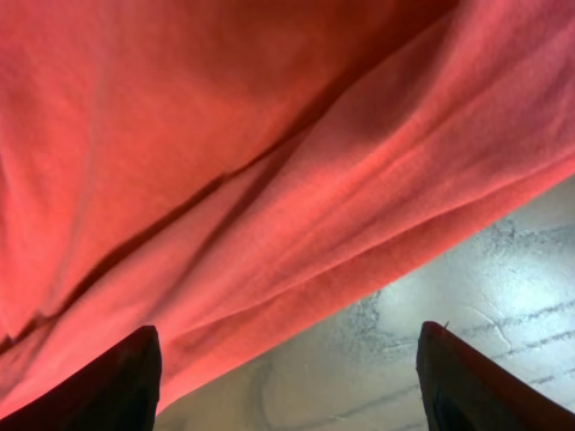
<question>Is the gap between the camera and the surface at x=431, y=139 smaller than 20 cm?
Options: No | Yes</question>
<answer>Yes</answer>
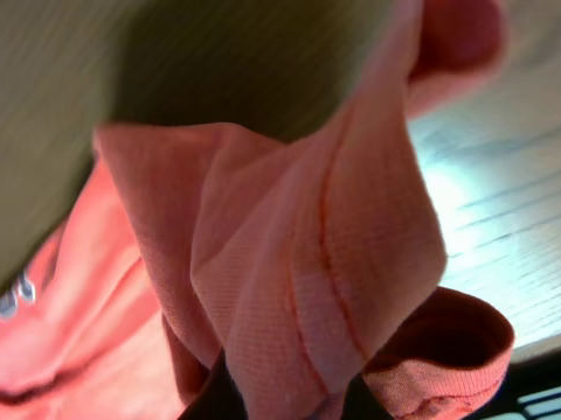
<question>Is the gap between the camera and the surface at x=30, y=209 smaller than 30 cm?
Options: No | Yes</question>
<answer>Yes</answer>
